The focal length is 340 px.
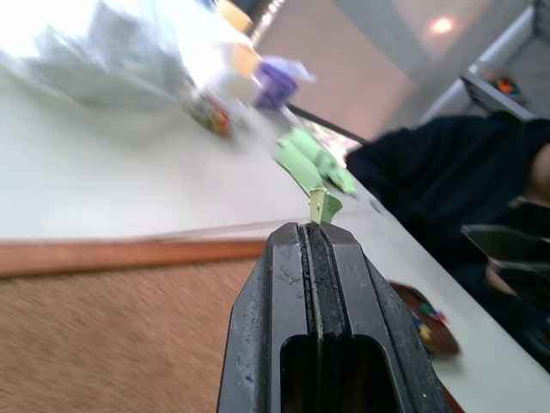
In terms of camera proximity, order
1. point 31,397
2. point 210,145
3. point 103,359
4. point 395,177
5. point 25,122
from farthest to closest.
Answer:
point 395,177 > point 210,145 > point 25,122 > point 103,359 > point 31,397

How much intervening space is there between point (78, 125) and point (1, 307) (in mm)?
157

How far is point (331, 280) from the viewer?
0.068 meters

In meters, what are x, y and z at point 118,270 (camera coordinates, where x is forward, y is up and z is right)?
(0.177, -0.032, -0.083)

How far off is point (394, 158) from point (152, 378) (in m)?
0.805

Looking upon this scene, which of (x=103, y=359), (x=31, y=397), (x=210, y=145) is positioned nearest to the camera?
(x=31, y=397)

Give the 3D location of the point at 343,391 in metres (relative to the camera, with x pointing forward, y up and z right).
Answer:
(0.061, -0.033, 0.012)

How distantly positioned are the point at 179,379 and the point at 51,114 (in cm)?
20.2

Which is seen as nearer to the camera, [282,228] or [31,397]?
[282,228]

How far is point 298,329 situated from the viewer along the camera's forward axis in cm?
5.8

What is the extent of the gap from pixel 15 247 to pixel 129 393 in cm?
8.3

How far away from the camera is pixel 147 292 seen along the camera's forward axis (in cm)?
17.9

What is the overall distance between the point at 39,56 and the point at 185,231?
14.1 cm

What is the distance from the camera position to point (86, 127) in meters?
0.250

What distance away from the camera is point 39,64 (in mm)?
210

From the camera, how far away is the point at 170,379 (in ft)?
0.499

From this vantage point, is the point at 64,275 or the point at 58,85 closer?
the point at 64,275

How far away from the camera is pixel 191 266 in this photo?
0.700 feet

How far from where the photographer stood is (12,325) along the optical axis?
12.9 cm

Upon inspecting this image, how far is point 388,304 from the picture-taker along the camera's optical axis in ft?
0.214

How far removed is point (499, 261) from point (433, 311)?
0.175 metres

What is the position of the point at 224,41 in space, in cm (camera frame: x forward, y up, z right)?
(32.3, 16.3, -4.9)

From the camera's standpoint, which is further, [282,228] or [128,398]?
[128,398]
